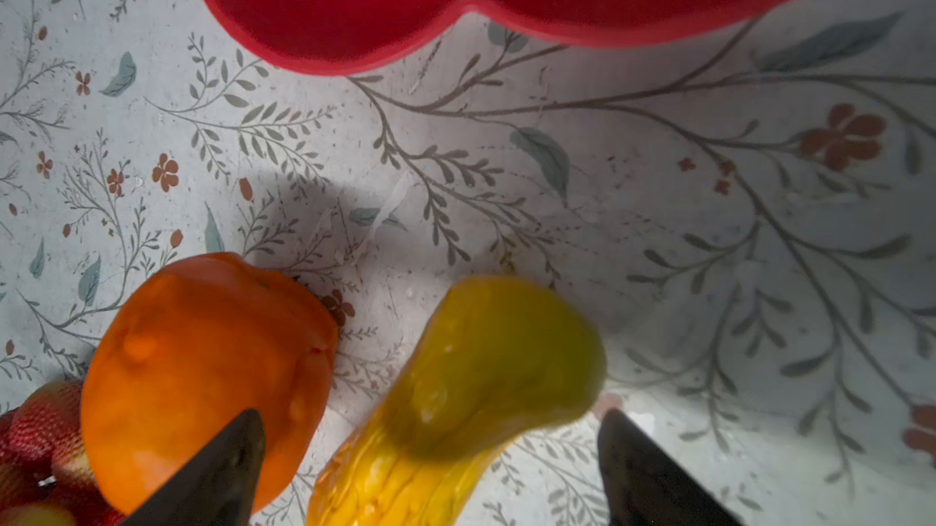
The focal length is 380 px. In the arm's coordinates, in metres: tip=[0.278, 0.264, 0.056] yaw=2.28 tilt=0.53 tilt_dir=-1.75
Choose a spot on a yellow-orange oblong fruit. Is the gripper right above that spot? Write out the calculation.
Yellow-orange oblong fruit: pixel (467, 384)
Spot straight below the gripper: (431, 427)
Offset right in the image: about 0.010 m
Offset up in the image: about 0.013 m
Image right, in the arm's axes = (cos(yaw), sin(yaw)) = (cos(2.28), sin(2.28)) = (-0.651, 0.759)
Image up, in the arm's axes = (-sin(yaw), cos(yaw)) = (-0.759, -0.651)
Move = offset right * image right + offset up * image up = 0.010 * (-0.651, 0.759) + 0.013 * (-0.759, -0.651) = (-0.016, -0.001) m
Goal = tip + move = (0.278, 0.264) + (-0.016, -0.001) = (0.262, 0.263) m
Distance to move = sqrt((-0.016)^2 + (-0.001)^2) = 0.016 m
Lined up (within 0.02 m)? 0.016 < 0.02, so yes
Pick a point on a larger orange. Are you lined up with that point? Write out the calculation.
Larger orange: pixel (202, 365)
Spot straight below the gripper: (431, 427)
Offset right in the image: about -0.059 m
Offset up in the image: about 0.013 m
Image right, in the arm's axes = (cos(yaw), sin(yaw)) = (cos(2.28), sin(2.28)) = (-0.651, 0.759)
Image up, in the arm's axes = (-sin(yaw), cos(yaw)) = (-0.759, -0.651)
Move = offset right * image right + offset up * image up = -0.059 * (-0.651, 0.759) + 0.013 * (-0.759, -0.651) = (0.029, -0.053) m
Goal = tip + move = (0.278, 0.264) + (0.029, -0.053) = (0.307, 0.211) m
Distance to move = sqrt(0.029^2 + (-0.053)^2) = 0.060 m
Lined up (within 0.02 m)? 0.060 >= 0.02, so no
